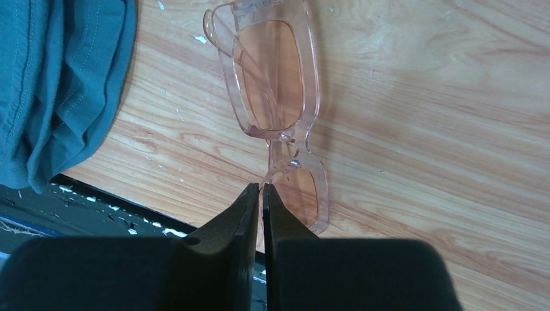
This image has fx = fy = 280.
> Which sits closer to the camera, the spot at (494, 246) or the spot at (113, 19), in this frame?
the spot at (113, 19)
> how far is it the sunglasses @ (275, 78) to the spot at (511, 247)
18.2 cm
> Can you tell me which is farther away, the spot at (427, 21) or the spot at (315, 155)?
the spot at (315, 155)
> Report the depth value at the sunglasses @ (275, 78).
15.4 cm
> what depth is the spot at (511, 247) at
17.5 cm
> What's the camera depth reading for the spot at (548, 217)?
16.2 cm
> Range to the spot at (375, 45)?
13.7 cm
